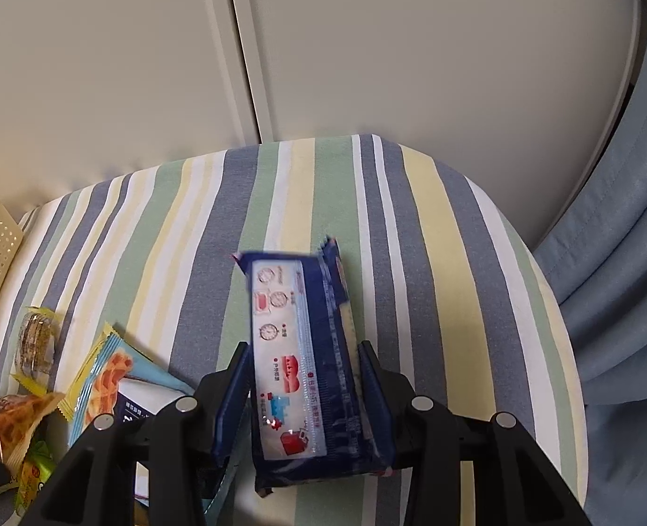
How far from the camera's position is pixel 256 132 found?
0.23m

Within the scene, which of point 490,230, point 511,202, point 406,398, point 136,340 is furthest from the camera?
point 511,202

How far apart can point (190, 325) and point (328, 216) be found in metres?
0.11

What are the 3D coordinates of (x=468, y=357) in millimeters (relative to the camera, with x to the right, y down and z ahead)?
(80, 50, 139)

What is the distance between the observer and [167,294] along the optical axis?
166 millimetres

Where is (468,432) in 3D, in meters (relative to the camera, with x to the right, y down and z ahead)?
(0.044, 0.050, 0.068)

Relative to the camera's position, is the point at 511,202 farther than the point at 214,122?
Yes

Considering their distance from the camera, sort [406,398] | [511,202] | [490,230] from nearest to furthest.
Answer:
1. [406,398]
2. [490,230]
3. [511,202]

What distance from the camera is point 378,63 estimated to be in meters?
0.18

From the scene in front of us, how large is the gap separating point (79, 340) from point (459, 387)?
248 millimetres

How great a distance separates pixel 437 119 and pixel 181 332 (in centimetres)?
25.9

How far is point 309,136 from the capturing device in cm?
23.7

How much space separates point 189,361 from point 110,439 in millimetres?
92

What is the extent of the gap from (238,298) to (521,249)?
0.660 feet

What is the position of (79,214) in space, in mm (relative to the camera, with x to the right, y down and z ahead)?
(-255, -56, 221)

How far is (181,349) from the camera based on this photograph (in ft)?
0.48

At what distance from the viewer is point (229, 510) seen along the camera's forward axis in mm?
95

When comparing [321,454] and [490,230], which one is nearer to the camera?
[321,454]

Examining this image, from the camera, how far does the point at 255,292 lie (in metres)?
0.13

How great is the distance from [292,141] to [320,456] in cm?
23.2

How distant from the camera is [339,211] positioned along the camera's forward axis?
19.8 centimetres

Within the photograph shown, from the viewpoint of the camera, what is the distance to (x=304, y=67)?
0.604ft

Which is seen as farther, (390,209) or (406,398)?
(390,209)
